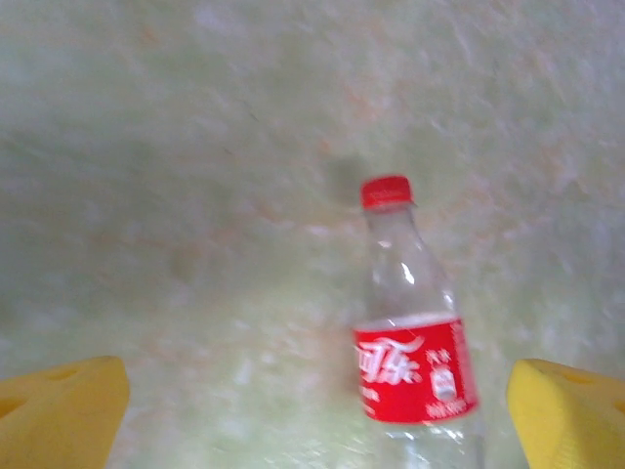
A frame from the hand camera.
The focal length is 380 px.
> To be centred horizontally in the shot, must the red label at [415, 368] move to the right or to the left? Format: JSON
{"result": "left"}
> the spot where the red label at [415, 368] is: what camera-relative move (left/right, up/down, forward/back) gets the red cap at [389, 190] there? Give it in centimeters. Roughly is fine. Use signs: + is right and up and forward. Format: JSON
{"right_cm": 0, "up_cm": -9, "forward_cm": -4}
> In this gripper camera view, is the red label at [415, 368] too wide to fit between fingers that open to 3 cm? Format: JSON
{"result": true}
